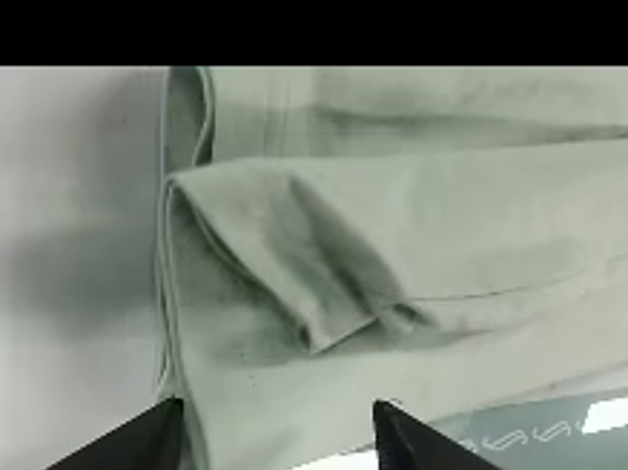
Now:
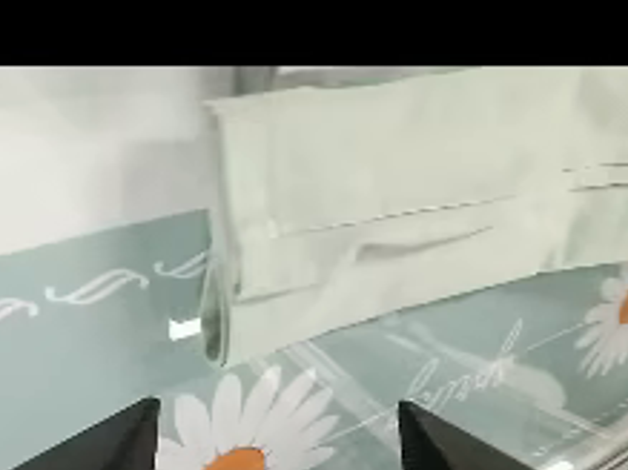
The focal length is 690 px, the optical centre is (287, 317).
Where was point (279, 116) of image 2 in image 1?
[474, 353]
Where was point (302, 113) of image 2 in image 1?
[489, 352]
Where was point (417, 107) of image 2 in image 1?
[563, 356]
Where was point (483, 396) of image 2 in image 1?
out of view
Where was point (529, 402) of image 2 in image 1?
out of view
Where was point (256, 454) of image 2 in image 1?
out of view
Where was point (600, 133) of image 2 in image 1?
out of view
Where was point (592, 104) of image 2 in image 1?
out of view
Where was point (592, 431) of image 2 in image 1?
out of view
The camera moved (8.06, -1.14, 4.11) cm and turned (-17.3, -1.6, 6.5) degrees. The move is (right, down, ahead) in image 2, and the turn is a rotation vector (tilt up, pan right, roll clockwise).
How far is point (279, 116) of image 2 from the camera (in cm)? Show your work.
Same point in image 1: (474, 353)
Lens distortion: small
With the camera's turn undone = (474, 353) rotated by (17.3, 1.6, -6.5) degrees = (493, 117)
Parallax in x = 493 − 279 = 214 px
Pixels from centre = 493 − 287 = 206 px
Depth = (focal length × move right − pixels from centre × move ahead) ÷ parallax = (690 × 8.06 − 206 × 4.11) ÷ 214 = (5561.4 − 846.66) ÷ 214 = 4714.74 ÷ 214 = 22.0 cm
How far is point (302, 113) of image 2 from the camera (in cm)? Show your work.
Same point in image 1: (489, 352)
Lens distortion: small
With the camera's turn undone = (489, 352) rotated by (17.3, 1.6, -6.5) degrees = (509, 114)
Parallax in x = 509 − 302 = 207 px
Pixels from centre = 509 − 287 = 222 px
Depth = (focal length × move right − pixels from centre × move ahead) ÷ parallax = (690 × 8.06 − 222 × 4.11) ÷ 207 = (5561.4 − 912.42) ÷ 207 = 4648.98 ÷ 207 = 22.5 cm
